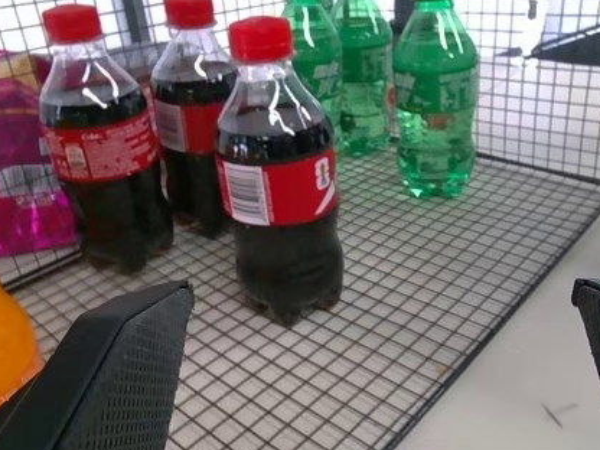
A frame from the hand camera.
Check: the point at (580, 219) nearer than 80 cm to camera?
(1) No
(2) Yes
(2)
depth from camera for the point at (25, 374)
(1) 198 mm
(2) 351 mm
(1)
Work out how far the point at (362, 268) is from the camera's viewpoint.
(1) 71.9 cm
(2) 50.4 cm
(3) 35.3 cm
(3)
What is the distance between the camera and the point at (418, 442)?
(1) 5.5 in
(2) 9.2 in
(2)
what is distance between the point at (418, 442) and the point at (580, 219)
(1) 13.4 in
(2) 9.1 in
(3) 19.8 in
(2)
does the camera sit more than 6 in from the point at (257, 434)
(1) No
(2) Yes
(2)
